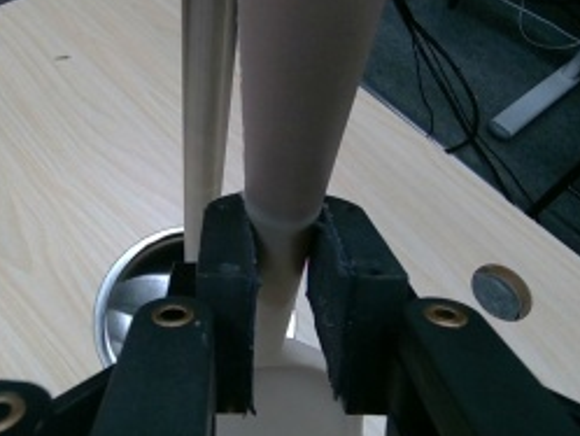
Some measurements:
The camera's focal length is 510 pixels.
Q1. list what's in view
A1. Black gripper jaws, a pale cylindrical object, an upright rod, a shiny round metal item, a wood-grain table, black cables and dark carpet.

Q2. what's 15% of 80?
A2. It's 12

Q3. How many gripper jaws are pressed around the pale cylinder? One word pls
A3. Two

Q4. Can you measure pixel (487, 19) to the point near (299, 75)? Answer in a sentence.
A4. They're about 73.2 inches apart.

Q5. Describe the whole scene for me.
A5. A black gripper is closed around a pale, upright cylindrical object above a light wood-grain table. Behind it are another upright rod and a shiny round metal item, with a round hole in the tabletop to the right. Dark carpet and black cables show past the table edge.

